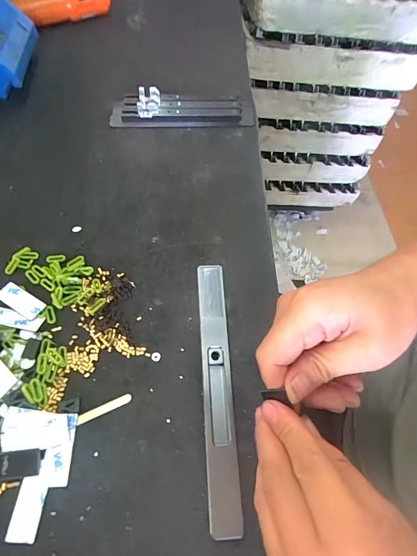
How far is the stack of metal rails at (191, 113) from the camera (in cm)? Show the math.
Edge pixels: (111, 111), (253, 110)
Physical size ≈ 21.0 cm
Apparent size = √((253 - 111)² + (111 - 110)²) = 142 px
Focal length ≈ 320 px
Distance = focal length × physical size / apparent size = 320 × 21.0 / 142 = 47.3 cm
